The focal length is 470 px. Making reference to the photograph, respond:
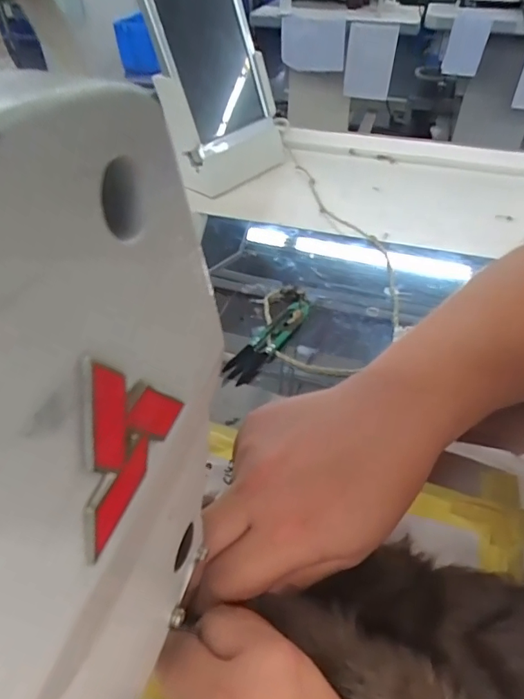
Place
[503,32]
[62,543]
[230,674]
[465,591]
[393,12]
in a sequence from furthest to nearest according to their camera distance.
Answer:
[393,12] → [503,32] → [465,591] → [230,674] → [62,543]

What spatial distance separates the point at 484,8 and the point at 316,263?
221.2cm

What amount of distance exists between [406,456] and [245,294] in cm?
27.3

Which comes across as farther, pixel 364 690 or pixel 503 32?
pixel 503 32

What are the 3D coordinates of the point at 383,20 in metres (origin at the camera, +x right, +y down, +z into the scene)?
(0.546, -1.477, 2.108)

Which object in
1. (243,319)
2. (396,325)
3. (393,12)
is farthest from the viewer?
(393,12)

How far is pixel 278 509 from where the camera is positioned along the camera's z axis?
20.5cm

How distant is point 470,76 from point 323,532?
246.0 cm

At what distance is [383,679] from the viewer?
0.18 metres

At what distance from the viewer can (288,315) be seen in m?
0.42

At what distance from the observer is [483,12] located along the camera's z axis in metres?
2.00

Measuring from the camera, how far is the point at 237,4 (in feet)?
1.99

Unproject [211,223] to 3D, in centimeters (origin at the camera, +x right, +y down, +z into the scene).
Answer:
(-6.0, -14.8, 55.3)

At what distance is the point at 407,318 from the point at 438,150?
0.42 m

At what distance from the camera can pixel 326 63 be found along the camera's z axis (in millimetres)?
2162

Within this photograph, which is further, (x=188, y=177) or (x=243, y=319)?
(x=188, y=177)

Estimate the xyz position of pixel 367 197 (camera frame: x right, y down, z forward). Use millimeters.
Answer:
(141, -203, 628)

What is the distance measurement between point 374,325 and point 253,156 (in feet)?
1.19

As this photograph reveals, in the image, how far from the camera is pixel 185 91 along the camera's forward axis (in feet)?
1.86

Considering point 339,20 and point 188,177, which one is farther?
point 339,20

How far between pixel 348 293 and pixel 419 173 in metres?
0.35

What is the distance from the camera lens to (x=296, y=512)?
0.670ft

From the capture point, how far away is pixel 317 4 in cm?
237.9
